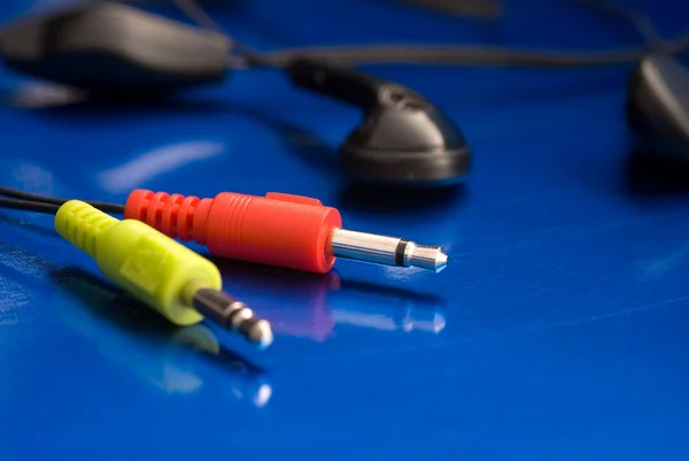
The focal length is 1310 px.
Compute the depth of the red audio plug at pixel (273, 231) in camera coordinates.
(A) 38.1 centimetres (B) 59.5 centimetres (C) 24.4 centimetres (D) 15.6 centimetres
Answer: D
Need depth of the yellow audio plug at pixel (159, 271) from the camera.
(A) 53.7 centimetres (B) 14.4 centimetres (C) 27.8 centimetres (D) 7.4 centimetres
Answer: B
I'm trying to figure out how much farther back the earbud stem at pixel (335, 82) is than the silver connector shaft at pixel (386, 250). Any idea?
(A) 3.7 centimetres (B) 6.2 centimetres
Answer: B
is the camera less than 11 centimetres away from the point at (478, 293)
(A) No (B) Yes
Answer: A
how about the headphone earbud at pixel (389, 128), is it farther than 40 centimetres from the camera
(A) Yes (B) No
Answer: B
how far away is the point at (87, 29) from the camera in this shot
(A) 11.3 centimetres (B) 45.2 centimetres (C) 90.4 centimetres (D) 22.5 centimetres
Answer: D
